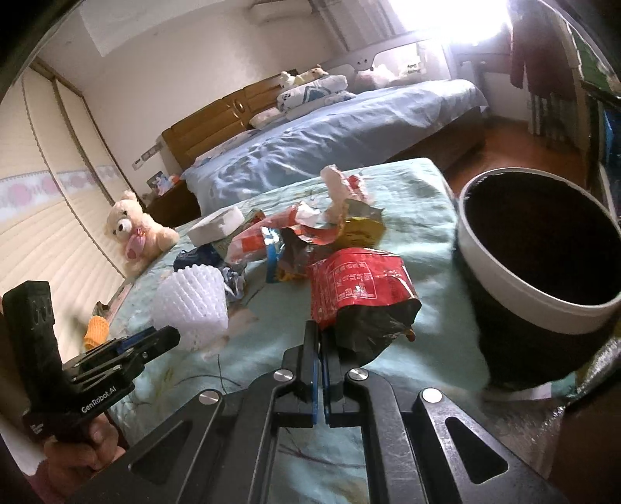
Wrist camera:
1. The surface at x=264, y=90 vs the surface at x=279, y=308: how much deeper into the scene is the first? Use cm.
195.8 centimetres
2. Checking: how far is the surface at x=264, y=90 from the surface at x=318, y=445? Use cm.
306.5 centimetres
3. I'd like the distance from the camera to the surface at x=463, y=322. Use cm.
14.9 centimetres
4. Of the surface at x=332, y=190 and the surface at x=241, y=71, which lies nearer to the camera?
the surface at x=332, y=190
5. Depth comparison between the surface at x=318, y=445 and the surface at x=162, y=441: which is farther?
the surface at x=318, y=445
6. How far does the surface at x=279, y=308 sit from the surface at x=332, y=190? Use cm.
14.9 centimetres
